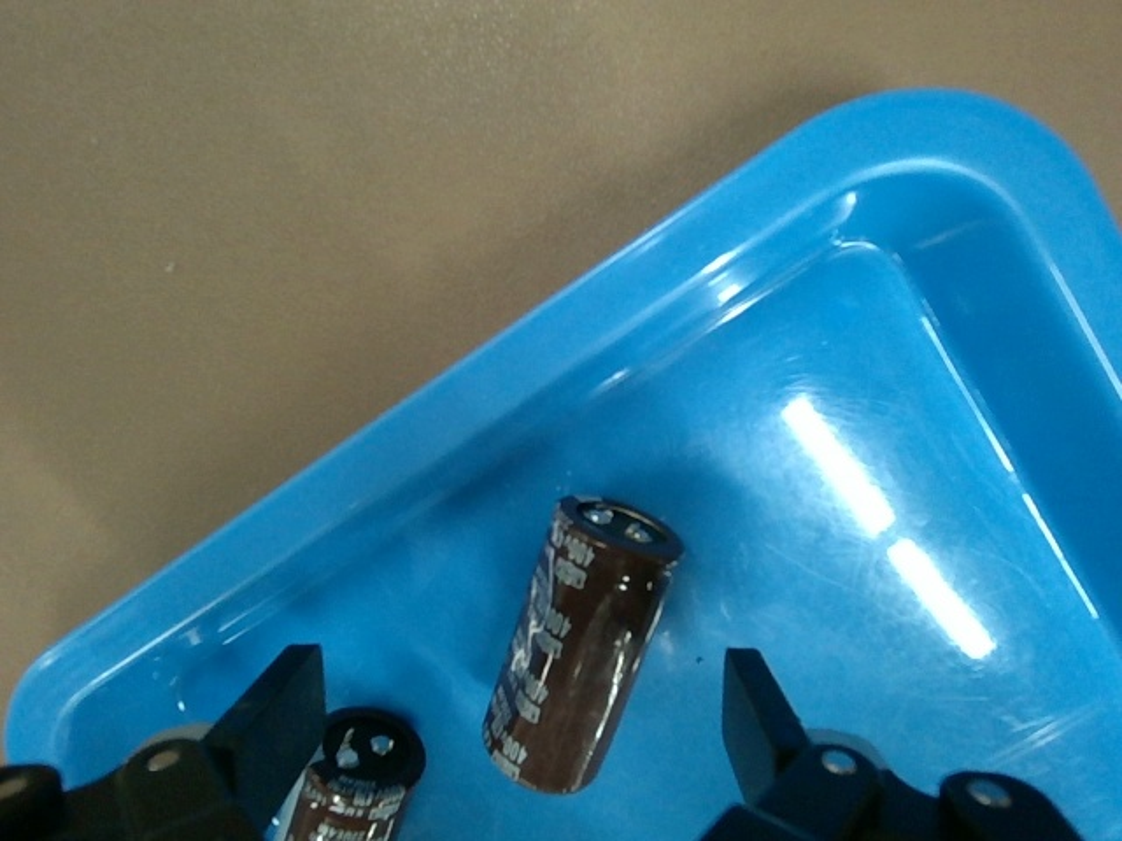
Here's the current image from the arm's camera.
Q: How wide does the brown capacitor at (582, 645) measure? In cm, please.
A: 2.8 centimeters wide.
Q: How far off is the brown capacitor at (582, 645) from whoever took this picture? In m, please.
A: It's roughly 0.140 meters from the lens.
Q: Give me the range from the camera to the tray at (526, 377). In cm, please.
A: About 13.0 centimeters.
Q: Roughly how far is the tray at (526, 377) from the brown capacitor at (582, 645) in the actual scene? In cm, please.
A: About 5.6 centimeters, straight-line.
